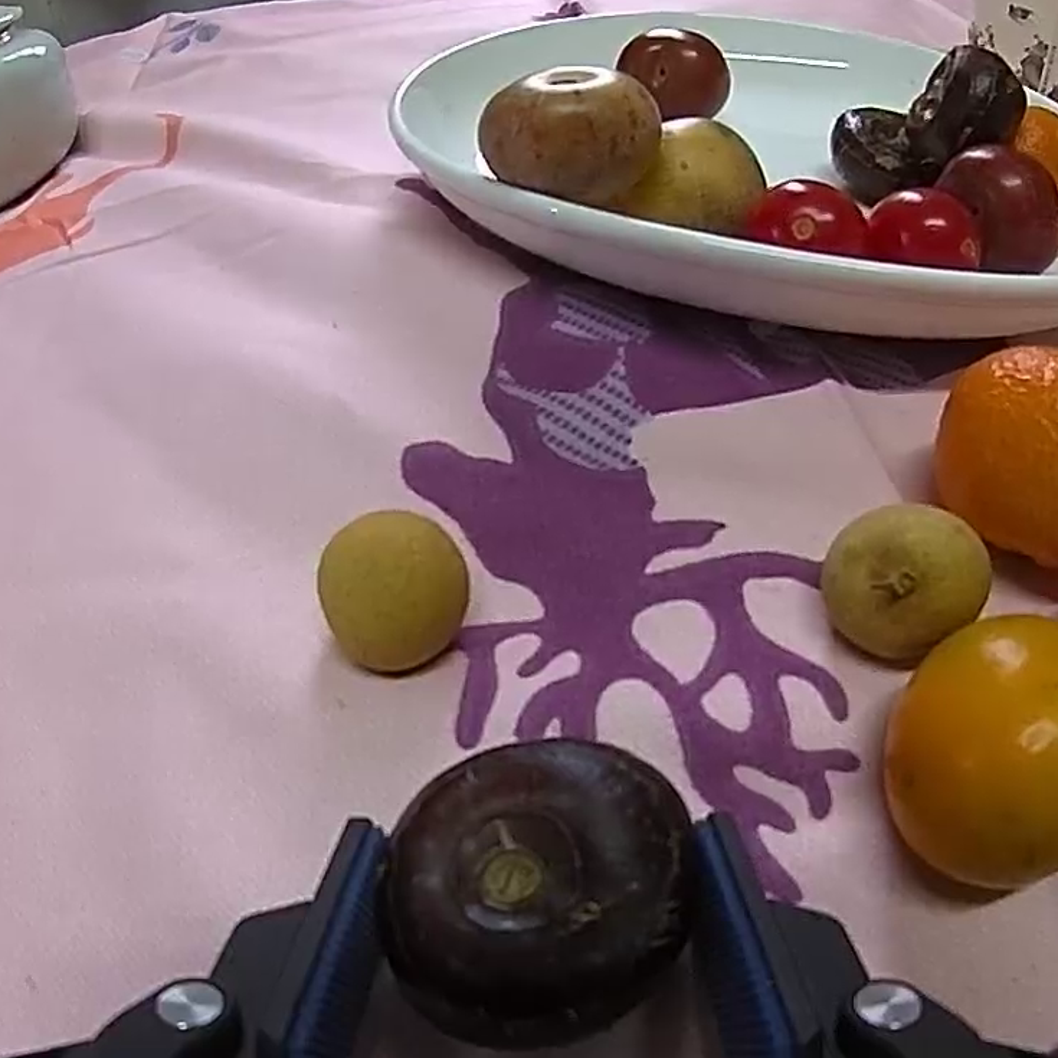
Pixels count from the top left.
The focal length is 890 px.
**Question:** If something is placed just left of the dark purple fruit seen at x=537, y=867 in the picture, is it on the side of the dark purple fruit seen at x=537, y=867 that faces the paper cup?
(1) no
(2) yes
**Answer:** 1

**Question:** If the dark purple fruit seen at x=537, y=867 gets picked up only if it is not closer to the camera than the paper cup, does the dark purple fruit seen at x=537, y=867 get picked up?
(1) yes
(2) no
**Answer:** 2

**Question:** If a banner gradually covered the image from the top down, which of the paper cup or the dark purple fruit seen at x=537, y=867 would be hidden first?
(1) the paper cup
(2) the dark purple fruit
**Answer:** 1

**Question:** If you convert top-origin pixel y to y-up coordinates using y' = height - y, which has the larger y', the paper cup or the dark purple fruit seen at x=537, y=867?
(1) the dark purple fruit
(2) the paper cup
**Answer:** 2

**Question:** Is the dark purple fruit seen at x=537, y=867's center x pixel coordinate greater than the paper cup's?
(1) no
(2) yes
**Answer:** 1

**Question:** With one ping from a sonar on the camera, would it pick up the echo off the paper cup after the one off the dark purple fruit seen at x=537, y=867?
(1) no
(2) yes
**Answer:** 2

